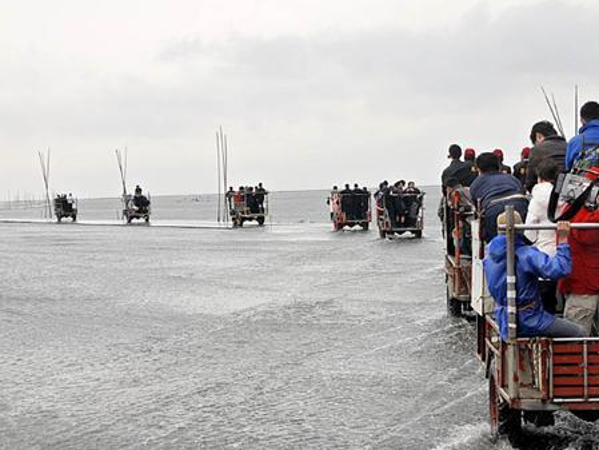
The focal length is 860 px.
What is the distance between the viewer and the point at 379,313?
12.8m

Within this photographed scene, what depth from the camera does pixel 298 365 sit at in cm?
921

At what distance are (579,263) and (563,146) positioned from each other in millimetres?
1643

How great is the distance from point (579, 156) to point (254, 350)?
504cm

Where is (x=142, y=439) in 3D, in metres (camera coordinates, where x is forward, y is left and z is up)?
(6.57, 1.20, -1.64)

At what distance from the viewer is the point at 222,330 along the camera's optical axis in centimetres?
1163

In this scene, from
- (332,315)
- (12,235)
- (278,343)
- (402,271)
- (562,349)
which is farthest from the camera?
(12,235)

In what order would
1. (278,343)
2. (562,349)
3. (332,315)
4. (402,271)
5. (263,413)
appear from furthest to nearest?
(402,271), (332,315), (278,343), (263,413), (562,349)

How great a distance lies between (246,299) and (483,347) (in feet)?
26.6

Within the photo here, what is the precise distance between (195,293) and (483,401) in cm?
924

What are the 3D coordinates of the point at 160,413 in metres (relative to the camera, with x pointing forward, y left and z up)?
(7.36, 1.19, -1.61)

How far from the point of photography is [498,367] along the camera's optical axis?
579 centimetres

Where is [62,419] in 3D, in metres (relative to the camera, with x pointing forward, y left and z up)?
(7.20, 1.98, -1.62)

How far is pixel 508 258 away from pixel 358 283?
1128 centimetres

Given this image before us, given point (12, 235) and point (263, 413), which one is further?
point (12, 235)

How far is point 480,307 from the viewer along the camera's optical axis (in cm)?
714

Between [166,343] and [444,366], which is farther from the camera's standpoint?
[166,343]

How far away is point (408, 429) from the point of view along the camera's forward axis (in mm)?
6651

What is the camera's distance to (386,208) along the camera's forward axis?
29640 millimetres

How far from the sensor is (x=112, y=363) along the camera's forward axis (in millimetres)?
9495

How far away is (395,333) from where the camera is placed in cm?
1098

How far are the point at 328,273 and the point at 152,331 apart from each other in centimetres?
767

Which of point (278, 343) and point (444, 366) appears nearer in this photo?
point (444, 366)
